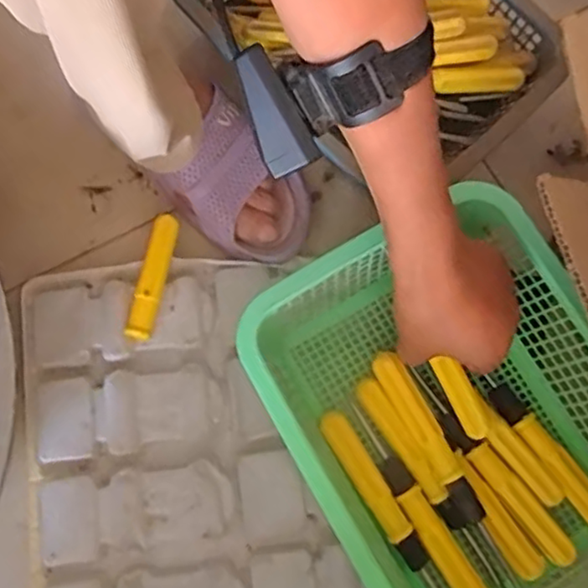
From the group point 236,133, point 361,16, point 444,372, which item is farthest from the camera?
point 236,133

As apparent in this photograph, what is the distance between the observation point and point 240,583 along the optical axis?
463 mm

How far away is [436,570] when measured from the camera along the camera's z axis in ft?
1.51

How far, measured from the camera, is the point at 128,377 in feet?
1.56

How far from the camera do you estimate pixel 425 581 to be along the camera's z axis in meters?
0.46

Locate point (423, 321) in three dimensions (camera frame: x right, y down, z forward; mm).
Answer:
(77, 16, 396)

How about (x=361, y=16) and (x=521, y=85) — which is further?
(x=521, y=85)

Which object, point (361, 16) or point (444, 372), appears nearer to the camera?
point (361, 16)

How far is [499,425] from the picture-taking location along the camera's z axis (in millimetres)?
476

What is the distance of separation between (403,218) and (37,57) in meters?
0.38

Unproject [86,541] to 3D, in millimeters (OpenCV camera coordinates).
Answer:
(-144, 171, 450)

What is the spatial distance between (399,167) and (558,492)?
0.27 m

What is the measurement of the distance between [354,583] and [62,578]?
20.4cm

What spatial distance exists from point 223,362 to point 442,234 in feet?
0.67

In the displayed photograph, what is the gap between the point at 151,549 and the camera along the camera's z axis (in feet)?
1.49

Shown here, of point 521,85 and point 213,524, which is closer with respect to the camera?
point 213,524

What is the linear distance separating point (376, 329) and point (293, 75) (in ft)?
0.75

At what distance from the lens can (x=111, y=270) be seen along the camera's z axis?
496mm

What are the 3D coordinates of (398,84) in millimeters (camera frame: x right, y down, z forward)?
(51, -103, 316)

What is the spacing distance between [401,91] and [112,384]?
0.29 m

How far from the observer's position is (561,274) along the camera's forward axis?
43.7 cm

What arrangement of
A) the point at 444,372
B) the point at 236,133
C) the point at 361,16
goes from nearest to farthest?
1. the point at 361,16
2. the point at 444,372
3. the point at 236,133

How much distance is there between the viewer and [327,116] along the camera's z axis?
34.5 cm
